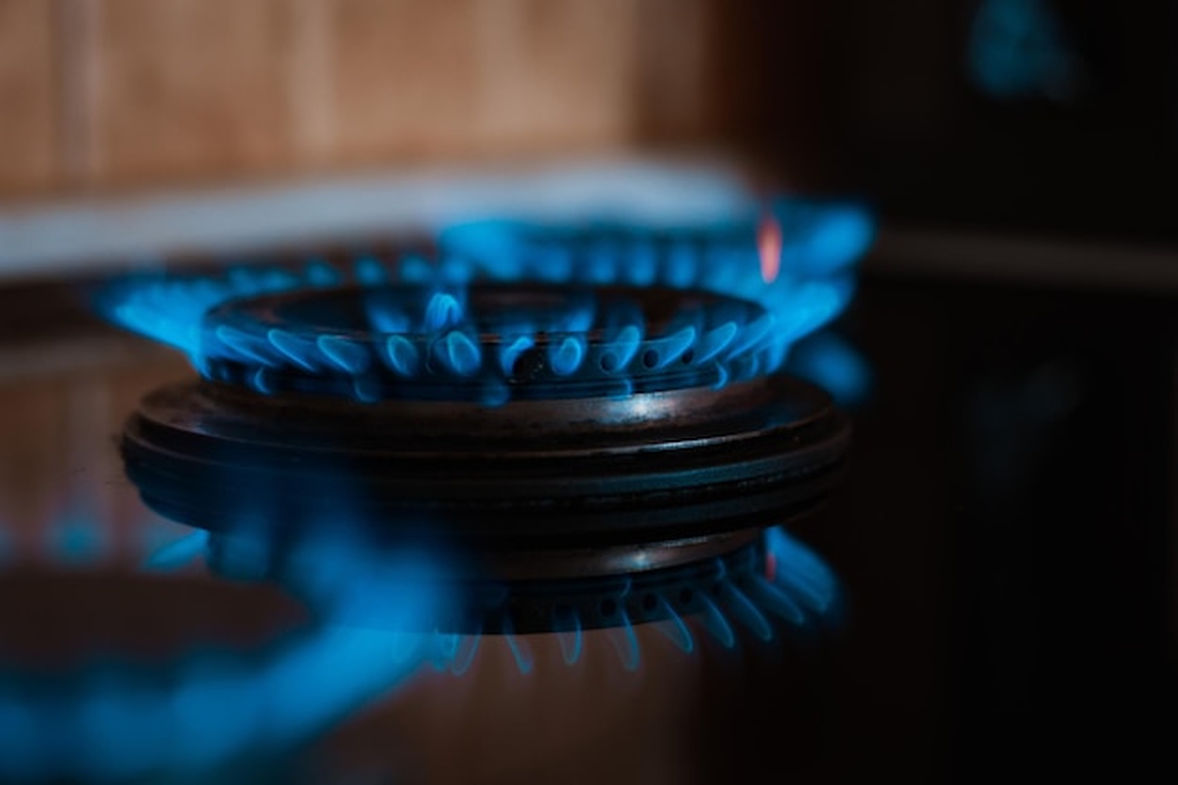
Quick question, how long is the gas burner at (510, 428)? Approx. 9.4 centimetres.
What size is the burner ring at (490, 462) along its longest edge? Approx. 9.3 centimetres.
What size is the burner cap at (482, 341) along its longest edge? Approx. 7.7 centimetres.
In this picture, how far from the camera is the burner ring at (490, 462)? Approx. 34.6 centimetres.
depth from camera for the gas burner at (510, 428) Approx. 34.9 centimetres.
